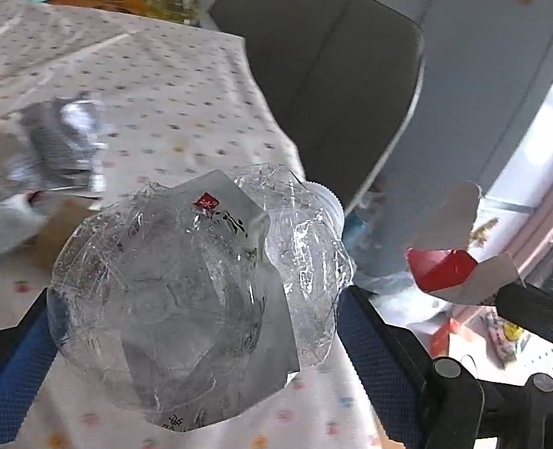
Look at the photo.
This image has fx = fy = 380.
In the real scene, the dotted tablecloth @ (137, 58) and the spot at pixel (161, 156) are separated by 19.9 cm, point to point.
The distance between the lens and the dotted tablecloth @ (137, 58) is 39.6 cm.
Of the pair the spot at pixel (447, 168) and the silver foil wrapper @ (63, 144), the one farther out is the spot at pixel (447, 168).
Of the spot at pixel (128, 225) and the spot at pixel (488, 8), the camera is closer to the spot at pixel (128, 225).
From where the picture was taken, the spot at pixel (161, 156) is about 27.8 cm away.
The camera's distance to the spot at pixel (385, 105) comes out to 64.8 cm.
